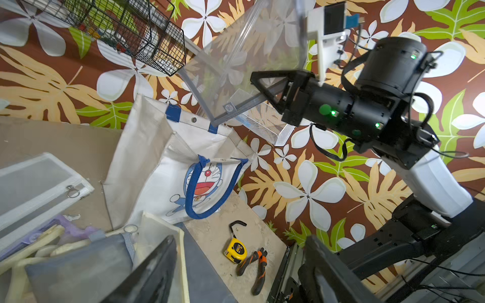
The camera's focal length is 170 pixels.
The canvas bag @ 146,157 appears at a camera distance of 349 mm.
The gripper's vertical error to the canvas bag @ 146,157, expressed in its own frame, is 82 mm down.
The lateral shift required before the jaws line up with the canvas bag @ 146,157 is 194 mm to the left.
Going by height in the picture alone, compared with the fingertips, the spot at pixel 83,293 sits lower.
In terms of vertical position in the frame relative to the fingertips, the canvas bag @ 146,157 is further up.
